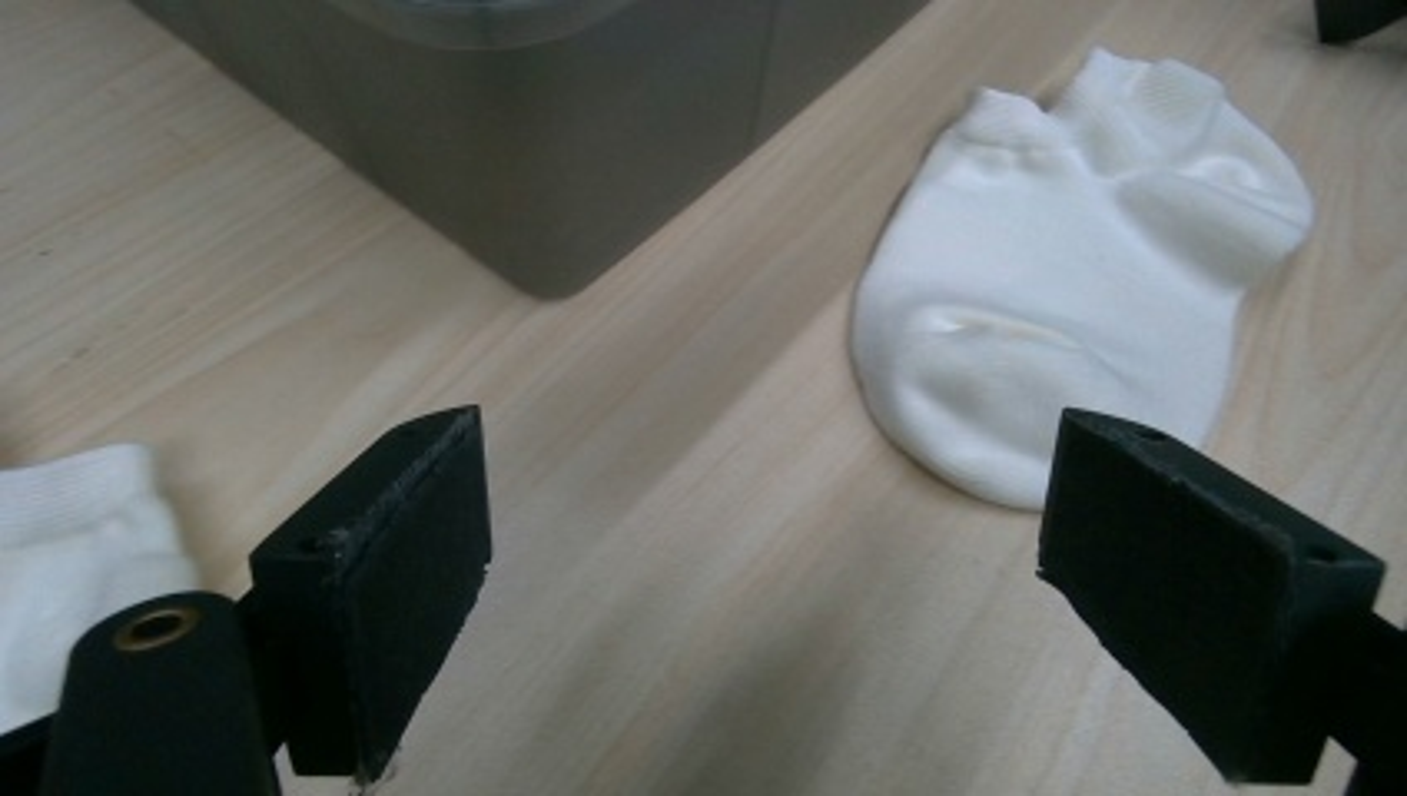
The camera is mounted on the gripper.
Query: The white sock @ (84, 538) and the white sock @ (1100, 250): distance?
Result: 22.5 cm.
